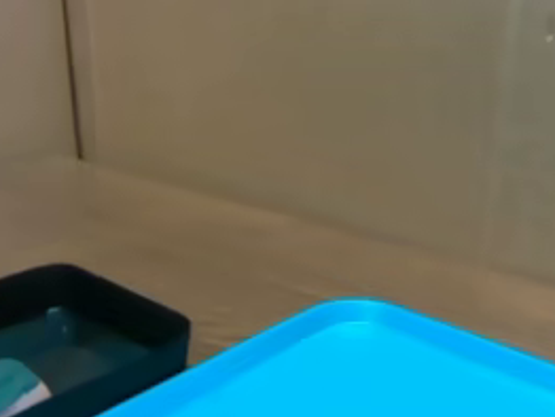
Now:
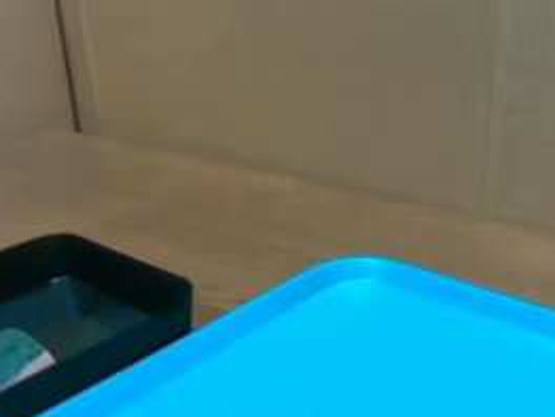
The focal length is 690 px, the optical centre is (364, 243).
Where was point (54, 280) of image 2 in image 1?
[50, 310]
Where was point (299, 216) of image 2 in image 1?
[298, 255]
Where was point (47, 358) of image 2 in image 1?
[43, 391]
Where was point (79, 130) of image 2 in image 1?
[81, 157]
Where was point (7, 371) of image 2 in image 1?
[2, 402]
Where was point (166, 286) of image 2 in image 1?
[164, 321]
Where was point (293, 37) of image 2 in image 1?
[299, 78]
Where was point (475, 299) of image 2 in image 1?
[470, 346]
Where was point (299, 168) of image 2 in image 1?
[299, 206]
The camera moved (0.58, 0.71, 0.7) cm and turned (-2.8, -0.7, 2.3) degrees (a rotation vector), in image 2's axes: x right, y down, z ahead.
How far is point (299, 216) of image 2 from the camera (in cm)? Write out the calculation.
Match in image 1: (298, 255)
Lens distortion: small
Without the rotation = (298, 255) rotated by (2.8, 0.7, -2.3) degrees = (306, 224)
Shift in y = 224 - 216 = 8 px, too small to triangulate
Depth ≈ 70.0 cm
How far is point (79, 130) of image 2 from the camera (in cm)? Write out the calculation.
Match in image 1: (81, 157)
Lens distortion: small
Without the rotation = (81, 157) rotated by (2.8, 0.7, -2.3) degrees = (85, 134)
Shift in x = 85 - 79 = 6 px, too small to triangulate
Depth ≈ 106.4 cm
